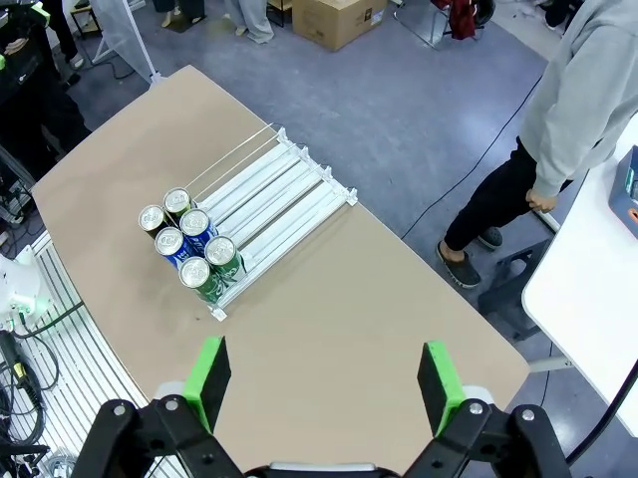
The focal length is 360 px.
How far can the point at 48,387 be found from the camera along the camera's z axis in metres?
0.698

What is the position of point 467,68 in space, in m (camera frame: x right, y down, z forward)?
(1.065, -1.282, 2.198)

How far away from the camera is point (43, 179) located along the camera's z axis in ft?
2.547

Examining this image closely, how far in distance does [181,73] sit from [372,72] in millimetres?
1549

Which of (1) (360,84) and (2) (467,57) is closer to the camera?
(1) (360,84)

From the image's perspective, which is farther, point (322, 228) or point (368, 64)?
point (368, 64)

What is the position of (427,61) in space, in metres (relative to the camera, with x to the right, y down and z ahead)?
(0.757, -1.294, 2.189)

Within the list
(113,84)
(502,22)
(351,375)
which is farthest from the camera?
(502,22)

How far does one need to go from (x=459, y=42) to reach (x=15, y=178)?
10.439ft

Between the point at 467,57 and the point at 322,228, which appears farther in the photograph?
the point at 467,57

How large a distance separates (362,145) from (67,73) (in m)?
2.310

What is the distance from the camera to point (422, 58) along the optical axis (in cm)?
220.1

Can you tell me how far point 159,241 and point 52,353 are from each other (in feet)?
1.809

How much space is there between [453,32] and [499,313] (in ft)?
6.219

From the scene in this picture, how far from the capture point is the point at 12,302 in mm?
696

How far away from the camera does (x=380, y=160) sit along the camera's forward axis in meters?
1.871

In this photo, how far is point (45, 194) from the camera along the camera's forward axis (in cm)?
75.9

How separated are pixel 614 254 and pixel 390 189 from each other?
1.195 meters

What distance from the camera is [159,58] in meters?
2.139

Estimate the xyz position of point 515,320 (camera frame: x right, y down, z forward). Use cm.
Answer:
(95.7, 35.4, 153.4)

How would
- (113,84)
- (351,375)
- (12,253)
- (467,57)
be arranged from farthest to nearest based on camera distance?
(467,57) → (113,84) → (12,253) → (351,375)

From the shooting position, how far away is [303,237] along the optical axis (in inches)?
28.70

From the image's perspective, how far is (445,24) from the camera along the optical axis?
2.390 metres
